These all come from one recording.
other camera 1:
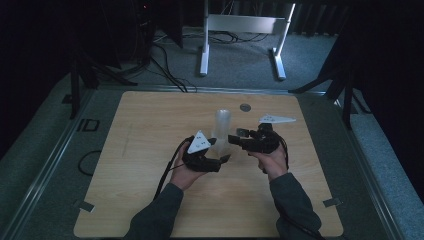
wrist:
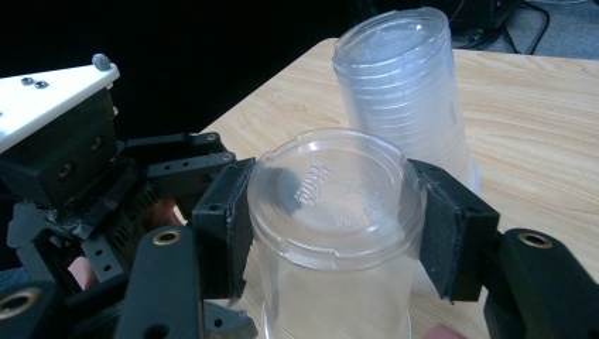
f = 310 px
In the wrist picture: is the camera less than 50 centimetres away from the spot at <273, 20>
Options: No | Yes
No
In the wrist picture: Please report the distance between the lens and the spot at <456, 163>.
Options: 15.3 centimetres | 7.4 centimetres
15.3 centimetres
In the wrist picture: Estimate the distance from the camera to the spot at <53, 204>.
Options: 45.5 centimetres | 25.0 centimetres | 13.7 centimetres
13.7 centimetres
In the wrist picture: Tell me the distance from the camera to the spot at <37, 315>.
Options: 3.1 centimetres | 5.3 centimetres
5.3 centimetres
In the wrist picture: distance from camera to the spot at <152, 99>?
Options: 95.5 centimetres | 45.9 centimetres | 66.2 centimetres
95.5 centimetres
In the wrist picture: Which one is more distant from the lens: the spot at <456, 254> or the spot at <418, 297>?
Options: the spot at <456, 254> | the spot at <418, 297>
the spot at <418, 297>
